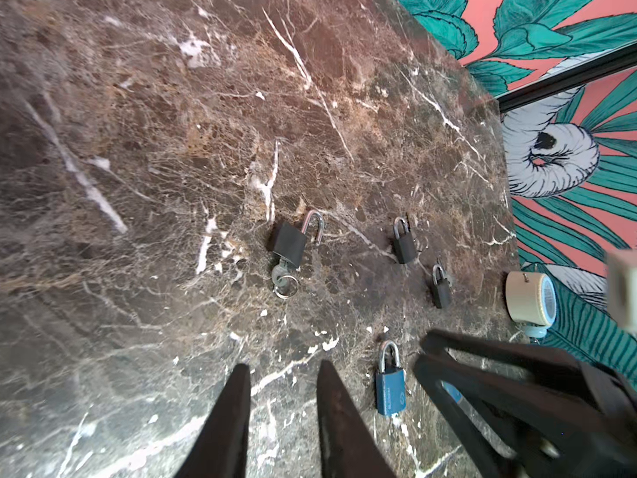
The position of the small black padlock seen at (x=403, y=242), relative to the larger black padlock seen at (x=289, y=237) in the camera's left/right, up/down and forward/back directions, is 138 millimetres right, 15 millimetres down and 100 millimetres forward.
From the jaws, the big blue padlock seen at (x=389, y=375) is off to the right as seen in the photo.
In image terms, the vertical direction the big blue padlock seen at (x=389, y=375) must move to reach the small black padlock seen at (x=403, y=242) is up.
